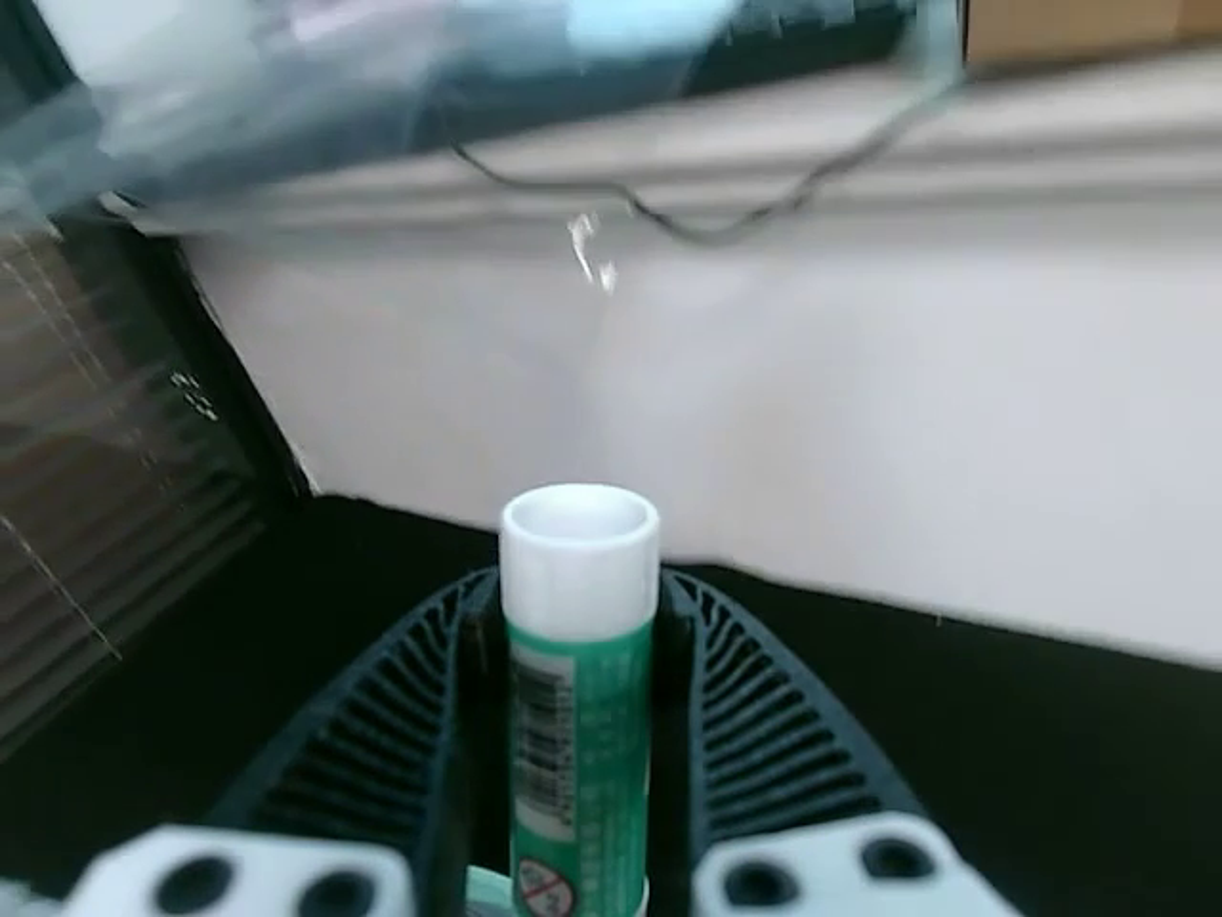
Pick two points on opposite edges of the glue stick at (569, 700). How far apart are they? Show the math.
Physical size ≈ 1.9 cm
Edge pixels: (510, 700), (650, 700)
Apparent size = 650 - 510 = 140 px
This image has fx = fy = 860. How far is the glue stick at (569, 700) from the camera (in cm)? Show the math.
Distance from the camera = focal length × physical size / apparent size = 860 × 1.9 / 140 = 11.7 cm
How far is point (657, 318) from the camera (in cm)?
42.5
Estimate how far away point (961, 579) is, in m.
0.438
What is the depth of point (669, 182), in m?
0.321
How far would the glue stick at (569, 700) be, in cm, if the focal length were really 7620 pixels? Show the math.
Distance from the camera = focal length × physical size / apparent size = 7620 × 1.9 / 140 = 103.4 cm
